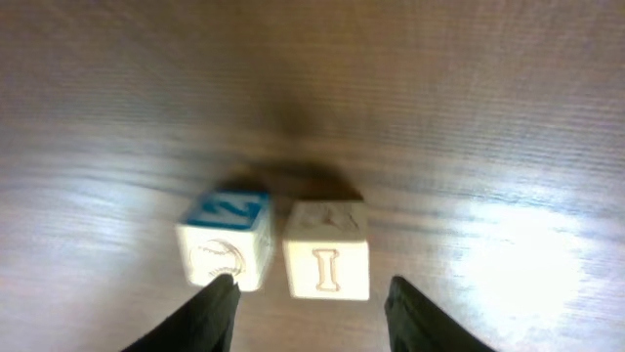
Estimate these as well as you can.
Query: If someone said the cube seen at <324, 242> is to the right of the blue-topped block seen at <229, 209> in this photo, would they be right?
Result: yes
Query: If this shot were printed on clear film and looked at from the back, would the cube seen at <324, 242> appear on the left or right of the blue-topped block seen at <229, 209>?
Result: left
